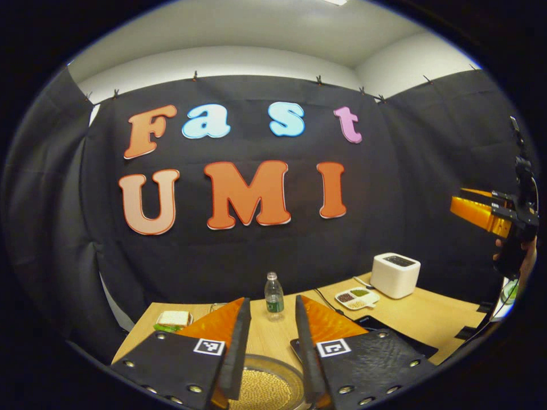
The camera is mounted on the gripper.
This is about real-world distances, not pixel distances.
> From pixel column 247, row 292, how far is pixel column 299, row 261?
approx. 28.5 centimeters
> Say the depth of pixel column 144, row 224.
approx. 60.4 centimeters
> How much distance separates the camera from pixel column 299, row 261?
approx. 75.6 centimeters
